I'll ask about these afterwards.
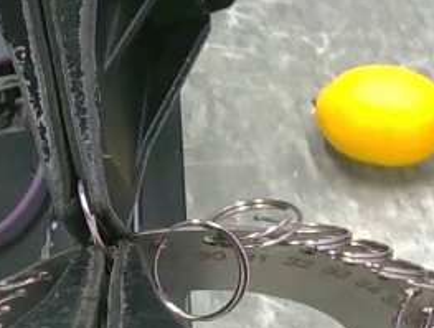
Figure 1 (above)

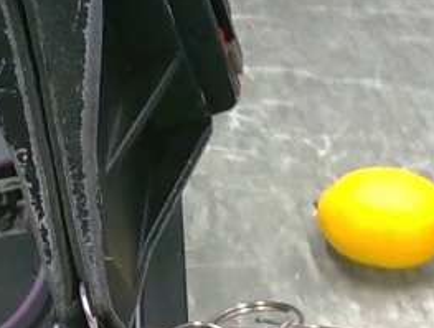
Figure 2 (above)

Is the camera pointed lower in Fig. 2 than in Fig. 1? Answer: no
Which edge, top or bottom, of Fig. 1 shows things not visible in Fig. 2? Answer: bottom
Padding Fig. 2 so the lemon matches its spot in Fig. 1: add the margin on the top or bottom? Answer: bottom
